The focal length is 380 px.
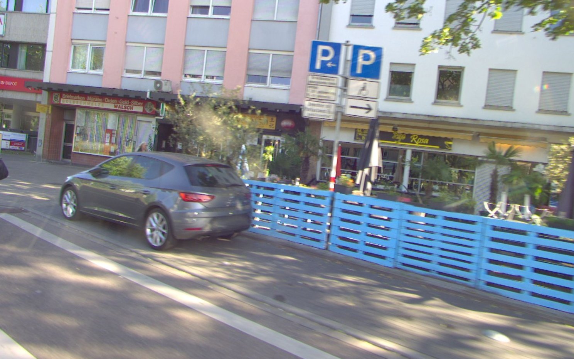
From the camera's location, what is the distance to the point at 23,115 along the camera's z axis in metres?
34.7

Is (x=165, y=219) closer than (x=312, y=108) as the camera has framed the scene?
Yes

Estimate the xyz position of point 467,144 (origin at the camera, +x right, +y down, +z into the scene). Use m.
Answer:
(7.34, -1.35, 15.19)

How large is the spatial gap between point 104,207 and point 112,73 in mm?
14727

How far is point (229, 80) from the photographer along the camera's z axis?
58.1 ft

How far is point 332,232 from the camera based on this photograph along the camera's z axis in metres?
6.72

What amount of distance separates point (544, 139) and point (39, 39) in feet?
102

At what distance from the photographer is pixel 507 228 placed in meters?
5.23

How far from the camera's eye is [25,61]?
28370mm

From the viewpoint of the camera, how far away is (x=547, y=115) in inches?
570

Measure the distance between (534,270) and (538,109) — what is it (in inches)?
475

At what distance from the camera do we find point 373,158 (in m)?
8.08

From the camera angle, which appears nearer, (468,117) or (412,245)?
(412,245)

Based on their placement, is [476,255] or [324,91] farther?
[324,91]

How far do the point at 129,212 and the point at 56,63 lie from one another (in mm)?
17717

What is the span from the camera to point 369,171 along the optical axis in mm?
8232

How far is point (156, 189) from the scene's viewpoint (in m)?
6.02

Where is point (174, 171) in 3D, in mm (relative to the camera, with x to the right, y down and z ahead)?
(-1763, -130, 6055)

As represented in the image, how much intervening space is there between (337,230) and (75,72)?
1878cm

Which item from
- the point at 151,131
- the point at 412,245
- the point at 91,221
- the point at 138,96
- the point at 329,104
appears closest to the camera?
the point at 412,245

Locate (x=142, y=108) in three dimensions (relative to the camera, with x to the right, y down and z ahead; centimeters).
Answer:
(-697, -331, 1861)

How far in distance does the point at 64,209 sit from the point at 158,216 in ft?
9.26

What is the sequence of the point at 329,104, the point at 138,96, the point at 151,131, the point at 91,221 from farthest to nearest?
the point at 151,131 > the point at 138,96 > the point at 91,221 > the point at 329,104
